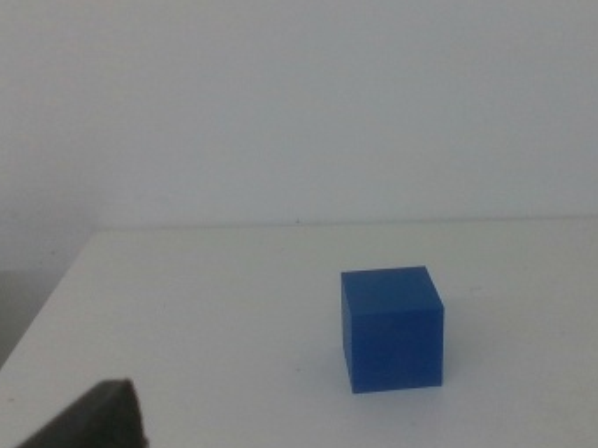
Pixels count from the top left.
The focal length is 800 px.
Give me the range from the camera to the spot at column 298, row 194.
about 65.7 centimetres
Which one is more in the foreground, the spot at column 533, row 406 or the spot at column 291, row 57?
the spot at column 533, row 406
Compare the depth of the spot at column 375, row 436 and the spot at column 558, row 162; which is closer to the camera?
the spot at column 375, row 436
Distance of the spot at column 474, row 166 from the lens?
about 63.8 centimetres
